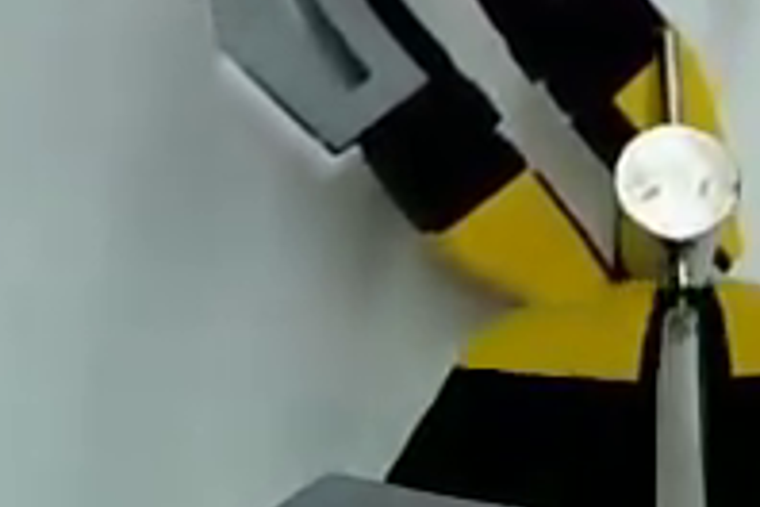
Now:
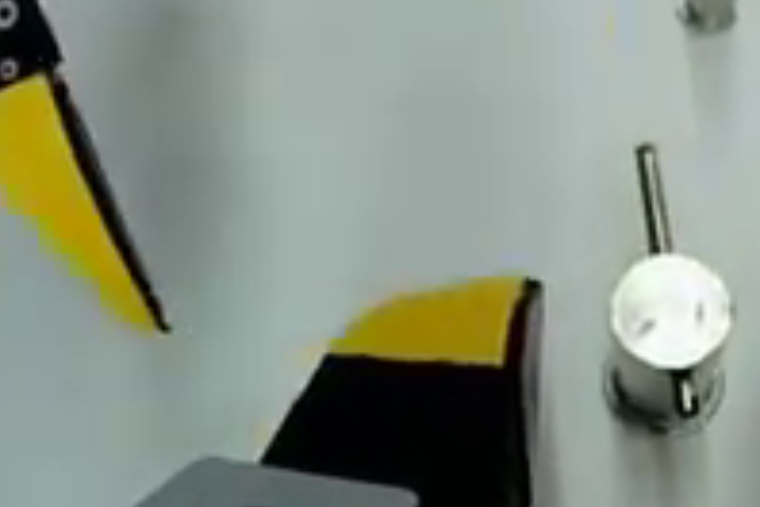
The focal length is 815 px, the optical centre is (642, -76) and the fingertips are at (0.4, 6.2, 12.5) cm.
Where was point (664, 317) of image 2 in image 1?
[668, 186]
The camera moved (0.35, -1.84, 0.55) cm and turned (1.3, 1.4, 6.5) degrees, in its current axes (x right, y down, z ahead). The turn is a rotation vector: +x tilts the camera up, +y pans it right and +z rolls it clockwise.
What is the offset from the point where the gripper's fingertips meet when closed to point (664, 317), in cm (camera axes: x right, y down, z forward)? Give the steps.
In image 1: (668, 186)
Lens distortion: too large to triangulate
Estimated depth ≈ 11.4 cm
Right of the camera ≈ 0.3 cm
Down from the camera ≈ 6.0 cm
From the fingertips = (right, down, depth) - fingertips = (0.3, 6.0, 11.4) - (0.4, 6.2, 12.5) = (-0.1, -0.2, -1.1) cm
Would the fingertips close on that exact spot? yes
